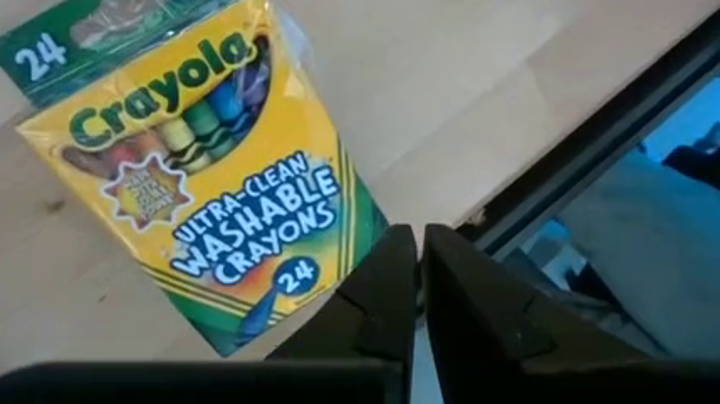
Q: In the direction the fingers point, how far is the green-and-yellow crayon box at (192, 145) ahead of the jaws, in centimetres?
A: 4.8
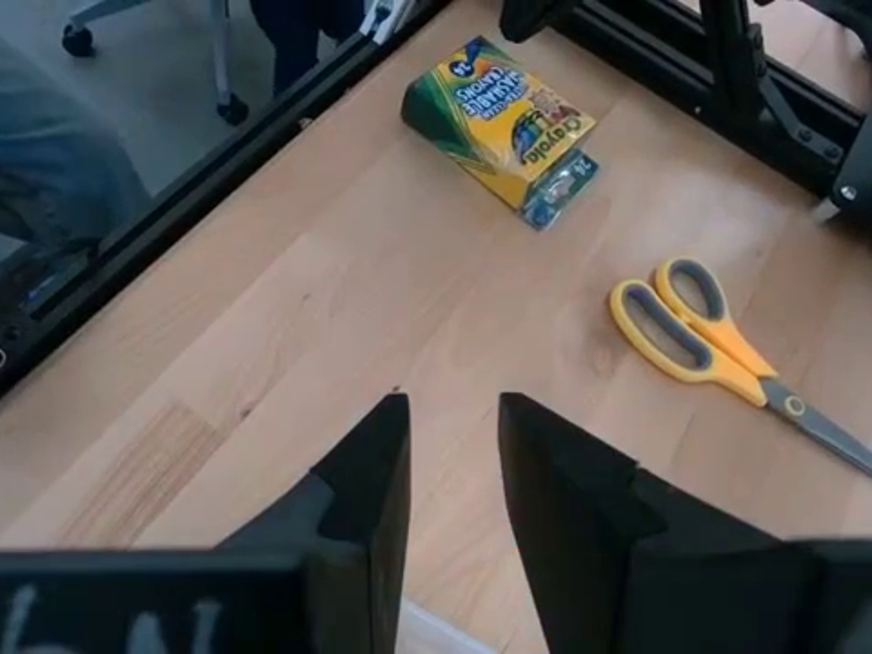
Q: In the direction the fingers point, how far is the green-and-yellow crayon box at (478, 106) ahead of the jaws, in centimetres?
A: 27.7
